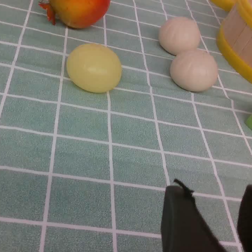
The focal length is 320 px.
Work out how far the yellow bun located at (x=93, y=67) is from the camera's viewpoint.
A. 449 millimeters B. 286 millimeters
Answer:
B
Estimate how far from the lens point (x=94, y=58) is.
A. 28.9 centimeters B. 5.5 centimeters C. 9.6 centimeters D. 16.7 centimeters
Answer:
A
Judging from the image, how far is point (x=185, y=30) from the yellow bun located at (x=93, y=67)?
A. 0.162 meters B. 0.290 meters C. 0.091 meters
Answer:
A
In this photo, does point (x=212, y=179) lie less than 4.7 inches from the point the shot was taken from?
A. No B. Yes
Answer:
A
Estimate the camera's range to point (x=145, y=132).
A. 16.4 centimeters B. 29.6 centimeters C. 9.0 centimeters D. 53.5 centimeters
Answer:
B
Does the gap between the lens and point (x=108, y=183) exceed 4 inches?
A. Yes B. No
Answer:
A
